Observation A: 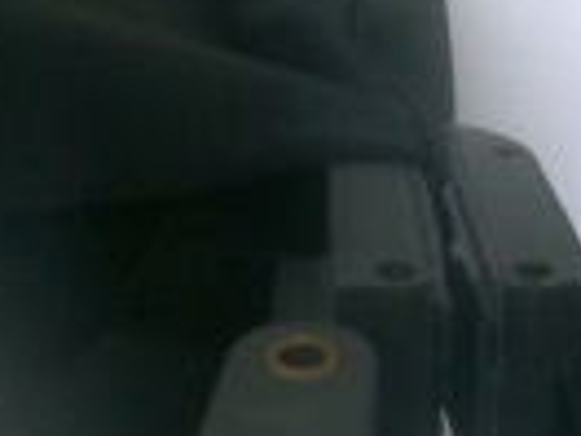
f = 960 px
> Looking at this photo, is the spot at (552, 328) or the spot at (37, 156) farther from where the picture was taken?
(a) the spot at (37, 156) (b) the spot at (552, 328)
a
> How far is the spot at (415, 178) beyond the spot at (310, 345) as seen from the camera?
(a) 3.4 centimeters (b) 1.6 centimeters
a
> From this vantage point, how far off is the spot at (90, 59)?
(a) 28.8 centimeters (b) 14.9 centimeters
b
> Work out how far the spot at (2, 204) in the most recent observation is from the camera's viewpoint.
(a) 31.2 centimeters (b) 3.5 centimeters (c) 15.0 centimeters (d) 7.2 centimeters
c
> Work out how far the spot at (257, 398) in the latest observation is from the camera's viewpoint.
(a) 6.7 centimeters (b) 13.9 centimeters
a
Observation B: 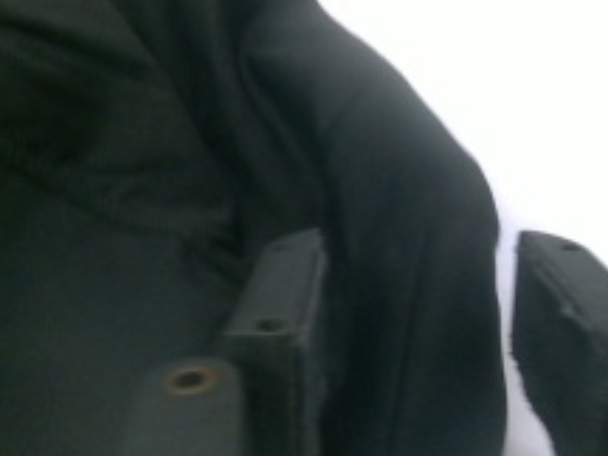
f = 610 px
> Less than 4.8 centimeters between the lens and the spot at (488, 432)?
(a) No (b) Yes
a
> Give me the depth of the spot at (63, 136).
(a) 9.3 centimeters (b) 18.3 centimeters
b
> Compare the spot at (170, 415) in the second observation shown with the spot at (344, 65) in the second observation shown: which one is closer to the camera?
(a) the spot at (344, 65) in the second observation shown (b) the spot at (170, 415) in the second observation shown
b
